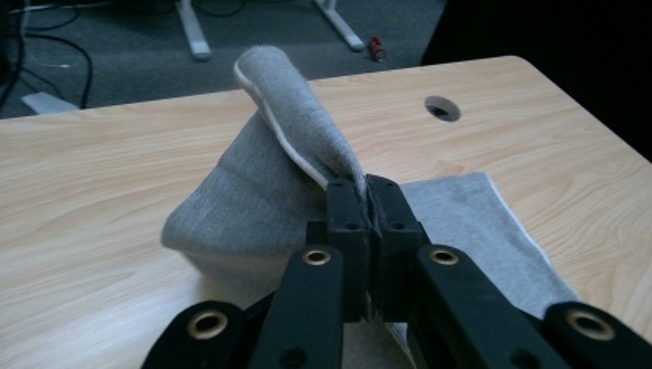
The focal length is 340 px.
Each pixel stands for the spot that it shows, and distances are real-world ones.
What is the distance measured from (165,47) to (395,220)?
157.6 cm

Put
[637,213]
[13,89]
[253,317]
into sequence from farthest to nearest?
[13,89] > [637,213] > [253,317]

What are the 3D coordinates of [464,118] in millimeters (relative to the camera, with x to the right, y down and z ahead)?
(178, -85, 431)

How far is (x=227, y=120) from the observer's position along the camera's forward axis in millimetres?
345

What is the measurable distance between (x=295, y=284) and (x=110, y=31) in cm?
170.7

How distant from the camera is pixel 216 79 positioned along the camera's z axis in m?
1.327

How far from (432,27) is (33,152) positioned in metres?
2.178

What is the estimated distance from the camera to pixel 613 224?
370mm

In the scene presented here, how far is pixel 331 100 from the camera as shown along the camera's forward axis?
0.398 meters

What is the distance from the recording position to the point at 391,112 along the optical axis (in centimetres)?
40.7

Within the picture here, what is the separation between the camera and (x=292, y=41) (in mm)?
1609

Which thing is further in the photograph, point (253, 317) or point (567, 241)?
point (567, 241)

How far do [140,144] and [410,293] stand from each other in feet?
0.980

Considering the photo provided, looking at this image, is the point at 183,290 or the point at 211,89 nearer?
the point at 183,290

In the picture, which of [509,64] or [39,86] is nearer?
[509,64]

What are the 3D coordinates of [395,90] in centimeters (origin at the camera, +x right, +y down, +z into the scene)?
(8.9, -12.2, 43.7)

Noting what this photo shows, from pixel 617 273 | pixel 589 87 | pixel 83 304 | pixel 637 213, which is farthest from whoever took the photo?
pixel 589 87

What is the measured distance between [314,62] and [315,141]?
1.510 m

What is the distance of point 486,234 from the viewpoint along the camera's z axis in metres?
0.307

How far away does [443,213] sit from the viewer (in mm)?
313

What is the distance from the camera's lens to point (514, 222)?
0.325 metres

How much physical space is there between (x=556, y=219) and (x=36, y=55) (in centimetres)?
162.9

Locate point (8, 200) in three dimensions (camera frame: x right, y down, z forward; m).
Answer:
(-0.236, 0.012, 0.249)
